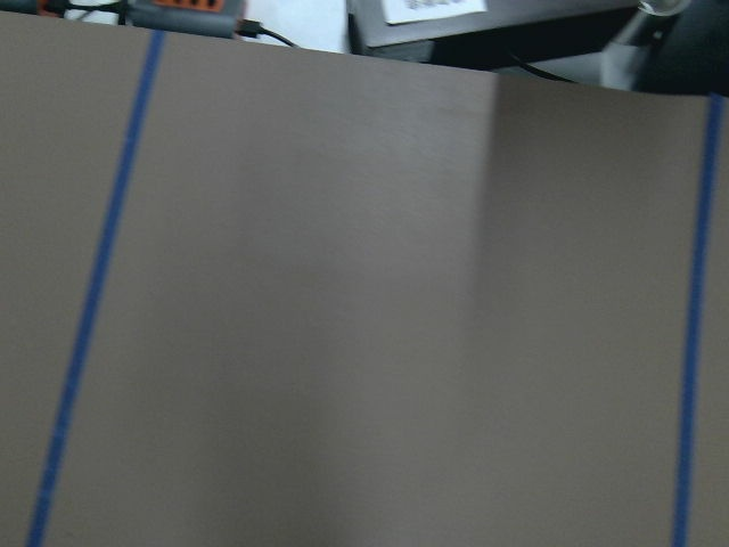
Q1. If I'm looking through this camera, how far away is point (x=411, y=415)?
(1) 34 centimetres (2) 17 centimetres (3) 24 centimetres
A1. (1)

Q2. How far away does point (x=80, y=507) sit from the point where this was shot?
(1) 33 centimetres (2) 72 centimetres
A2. (1)

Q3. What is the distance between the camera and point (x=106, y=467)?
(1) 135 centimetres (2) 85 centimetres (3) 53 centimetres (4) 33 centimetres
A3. (4)

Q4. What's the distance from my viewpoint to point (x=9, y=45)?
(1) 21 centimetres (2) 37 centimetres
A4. (2)

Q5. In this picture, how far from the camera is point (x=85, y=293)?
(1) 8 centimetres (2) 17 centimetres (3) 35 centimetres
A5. (3)

